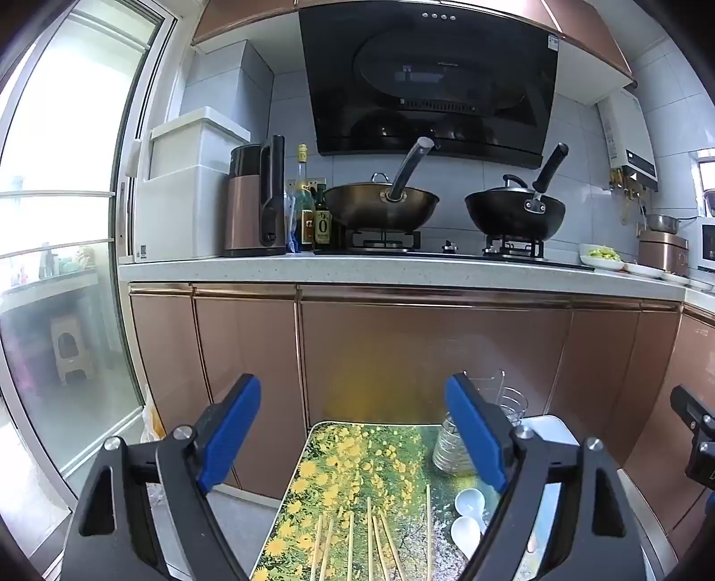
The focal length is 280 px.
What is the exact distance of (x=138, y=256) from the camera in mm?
548

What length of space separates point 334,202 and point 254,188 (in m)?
0.228

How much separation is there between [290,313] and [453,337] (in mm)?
316

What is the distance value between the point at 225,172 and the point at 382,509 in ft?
2.613

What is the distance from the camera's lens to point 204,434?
0.076m

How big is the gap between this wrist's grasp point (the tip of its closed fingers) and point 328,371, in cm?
42.6

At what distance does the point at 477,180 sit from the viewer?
36.73 inches

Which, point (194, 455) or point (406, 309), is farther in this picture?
point (406, 309)

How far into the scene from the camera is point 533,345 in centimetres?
47.5

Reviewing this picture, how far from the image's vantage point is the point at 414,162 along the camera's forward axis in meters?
0.448

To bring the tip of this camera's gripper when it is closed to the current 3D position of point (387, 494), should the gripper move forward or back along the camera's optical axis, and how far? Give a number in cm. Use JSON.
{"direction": "forward", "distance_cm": 23.4}

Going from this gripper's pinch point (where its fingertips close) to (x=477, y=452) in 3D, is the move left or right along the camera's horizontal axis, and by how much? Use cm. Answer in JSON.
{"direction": "right", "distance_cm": 4.4}

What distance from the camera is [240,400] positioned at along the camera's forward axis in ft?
0.328

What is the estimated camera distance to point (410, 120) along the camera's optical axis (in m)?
0.804

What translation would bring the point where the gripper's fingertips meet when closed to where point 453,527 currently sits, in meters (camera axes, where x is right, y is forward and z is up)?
(0.139, 0.134, -0.280)

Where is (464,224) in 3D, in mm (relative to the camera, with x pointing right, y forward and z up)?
(433, 981, 300)

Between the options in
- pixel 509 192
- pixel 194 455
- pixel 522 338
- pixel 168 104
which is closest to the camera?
pixel 194 455

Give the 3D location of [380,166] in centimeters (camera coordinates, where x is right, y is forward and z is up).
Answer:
(10.1, 97.1, 52.2)

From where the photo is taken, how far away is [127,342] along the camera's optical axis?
0.744 m

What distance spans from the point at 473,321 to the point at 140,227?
2.646 ft

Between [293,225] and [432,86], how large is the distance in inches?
23.49

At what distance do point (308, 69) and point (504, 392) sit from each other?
1094 millimetres

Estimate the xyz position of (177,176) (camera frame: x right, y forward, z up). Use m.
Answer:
(-0.406, 0.489, 0.287)

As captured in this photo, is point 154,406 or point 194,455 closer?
point 194,455

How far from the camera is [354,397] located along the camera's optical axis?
54.7cm

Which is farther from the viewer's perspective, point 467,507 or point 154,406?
point 154,406

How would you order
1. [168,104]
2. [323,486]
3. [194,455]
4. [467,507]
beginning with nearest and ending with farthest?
1. [194,455]
2. [467,507]
3. [323,486]
4. [168,104]
